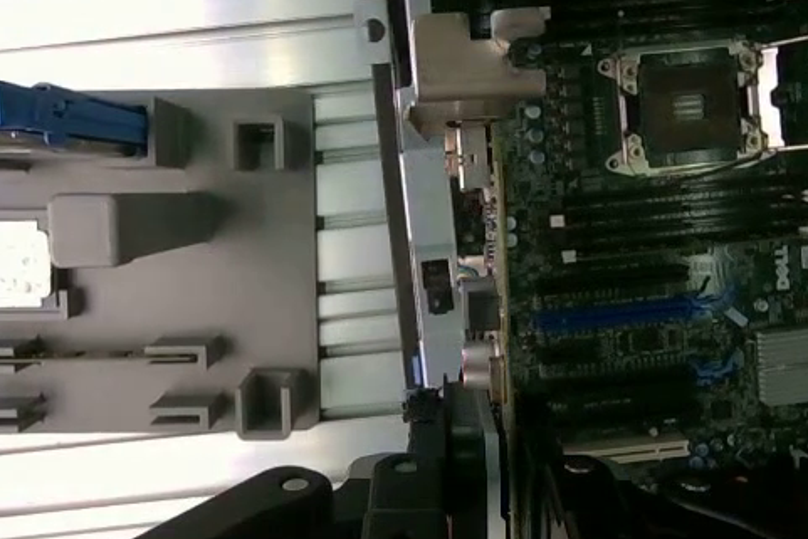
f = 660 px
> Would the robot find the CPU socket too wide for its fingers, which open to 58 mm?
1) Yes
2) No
1)
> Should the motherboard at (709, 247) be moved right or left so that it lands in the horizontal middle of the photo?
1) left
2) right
1)
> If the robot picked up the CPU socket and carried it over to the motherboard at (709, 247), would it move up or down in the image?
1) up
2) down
2)
